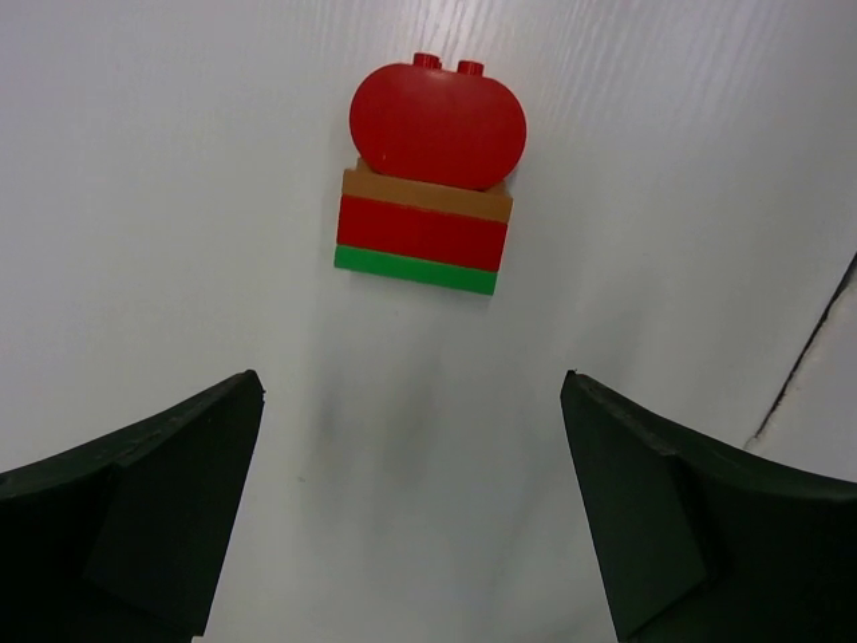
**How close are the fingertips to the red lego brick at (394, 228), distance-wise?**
~74 millimetres

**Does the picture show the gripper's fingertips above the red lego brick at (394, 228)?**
no

